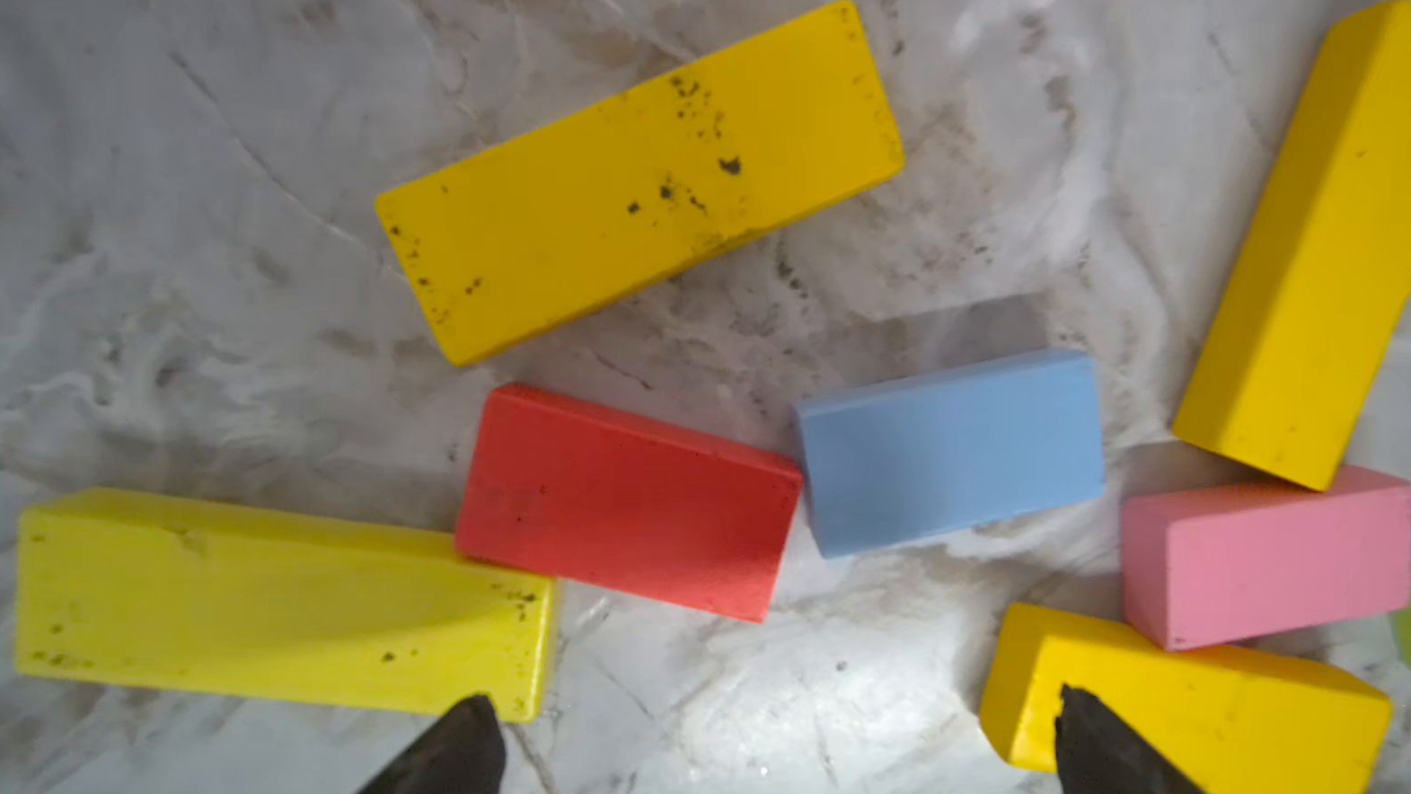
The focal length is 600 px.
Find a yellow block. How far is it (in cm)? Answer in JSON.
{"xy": [1406, 77], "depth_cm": 12.4}
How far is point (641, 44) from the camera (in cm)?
12.1
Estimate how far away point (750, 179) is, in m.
0.112
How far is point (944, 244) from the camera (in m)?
0.133
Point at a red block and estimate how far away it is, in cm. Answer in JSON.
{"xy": [604, 497], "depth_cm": 11.6}
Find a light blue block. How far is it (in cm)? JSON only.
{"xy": [945, 452], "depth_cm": 12.2}
